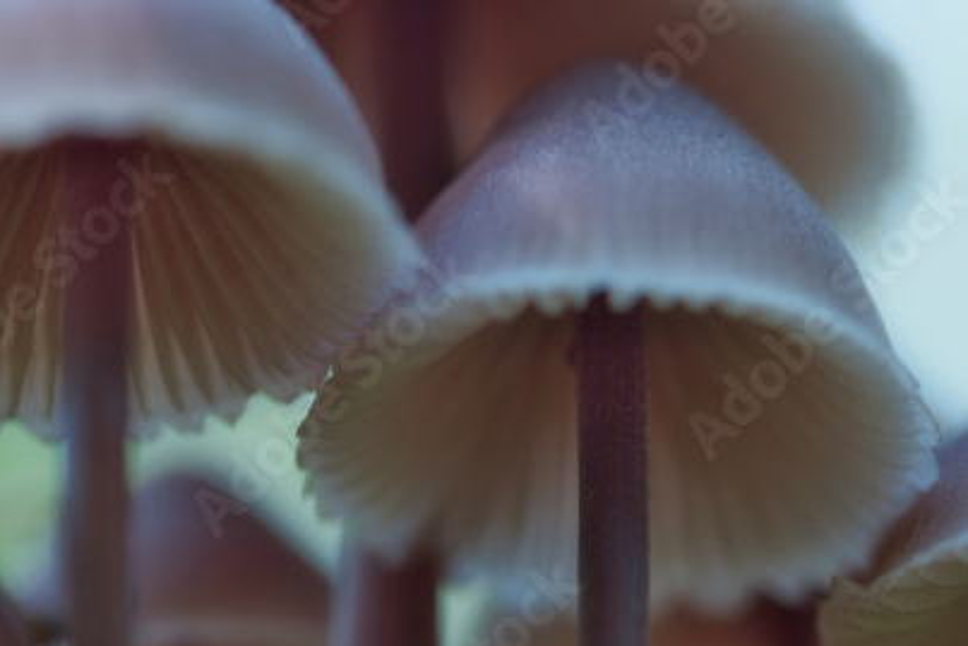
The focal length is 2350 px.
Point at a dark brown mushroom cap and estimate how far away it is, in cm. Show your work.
Location: (714, 359)
Endpoints: (344, 349), (911, 383)
Size in the image = √((911 - 344)² + (383 - 349)²) = 568 px
Real size ≈ 2.5 cm
Distance from the camera = focal length · real size / size in the image = 2350 · 2.5 / 568 = 10.3 cm
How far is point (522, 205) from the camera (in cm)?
9.1
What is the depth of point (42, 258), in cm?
10.4
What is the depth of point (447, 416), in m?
0.107
